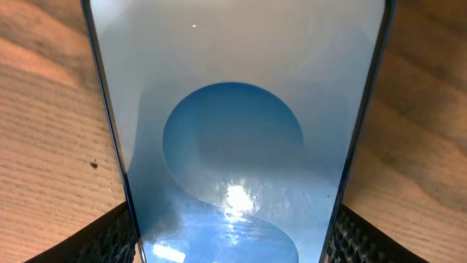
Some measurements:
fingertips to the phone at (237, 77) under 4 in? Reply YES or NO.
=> YES
